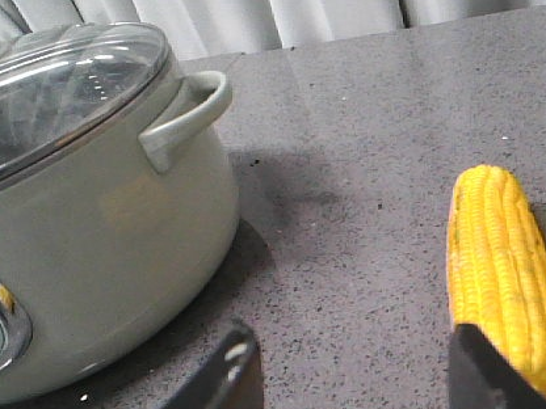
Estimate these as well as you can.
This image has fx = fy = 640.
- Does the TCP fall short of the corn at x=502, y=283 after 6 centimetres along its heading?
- Yes
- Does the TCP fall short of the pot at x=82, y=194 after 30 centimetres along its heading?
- No
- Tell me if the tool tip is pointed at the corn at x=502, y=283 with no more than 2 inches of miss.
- No
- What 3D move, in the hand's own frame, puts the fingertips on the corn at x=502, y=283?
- It's 6.7 centimetres to the right, 6.5 centimetres down and 15.1 centimetres forward.
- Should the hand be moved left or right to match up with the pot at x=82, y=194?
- Confirmed: left.
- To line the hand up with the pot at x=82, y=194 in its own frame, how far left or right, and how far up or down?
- Aligning the claw with the pot at x=82, y=194 in the tool frame takes 13.1 centimetres to the left and 4.1 centimetres down.
